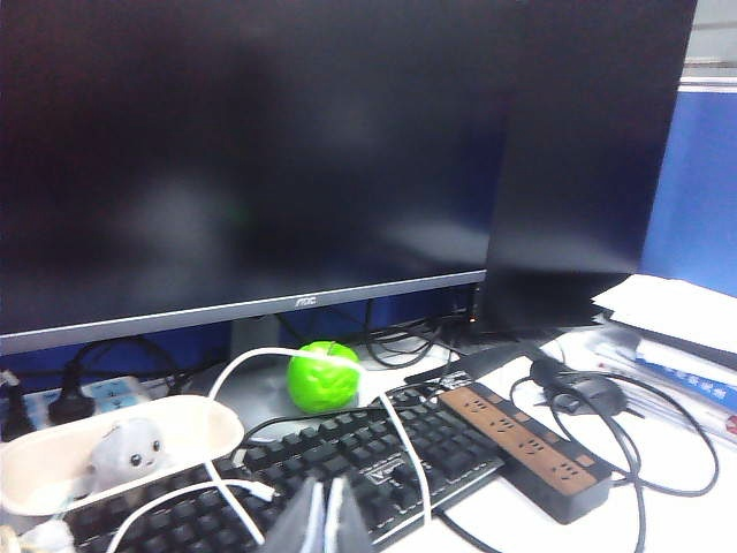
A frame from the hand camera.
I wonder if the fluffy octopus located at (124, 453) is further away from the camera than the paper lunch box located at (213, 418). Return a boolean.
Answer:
false
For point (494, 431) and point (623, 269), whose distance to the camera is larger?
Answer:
point (623, 269)
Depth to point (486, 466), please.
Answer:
50.8 cm
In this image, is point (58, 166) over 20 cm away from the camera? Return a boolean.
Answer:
true
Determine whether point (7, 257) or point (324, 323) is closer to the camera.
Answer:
point (7, 257)
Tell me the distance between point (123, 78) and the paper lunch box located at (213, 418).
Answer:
31.0 cm
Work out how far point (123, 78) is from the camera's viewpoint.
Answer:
39.5 cm
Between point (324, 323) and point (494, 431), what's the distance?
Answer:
32.9 cm
